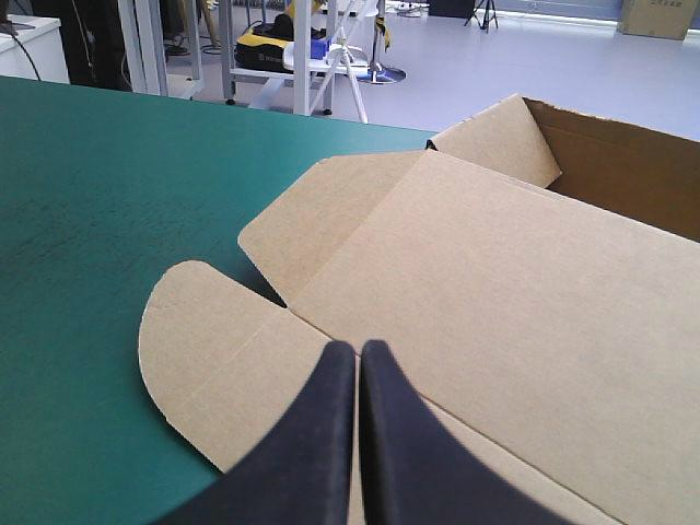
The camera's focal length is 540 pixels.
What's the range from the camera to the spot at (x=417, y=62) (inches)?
~126.9 in
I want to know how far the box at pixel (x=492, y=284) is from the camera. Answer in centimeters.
~35.3 cm
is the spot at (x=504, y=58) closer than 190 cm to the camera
No
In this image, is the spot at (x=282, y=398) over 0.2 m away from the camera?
Yes
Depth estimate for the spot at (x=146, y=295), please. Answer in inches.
~16.1 in
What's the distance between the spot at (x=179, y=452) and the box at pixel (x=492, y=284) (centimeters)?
~21.3 cm
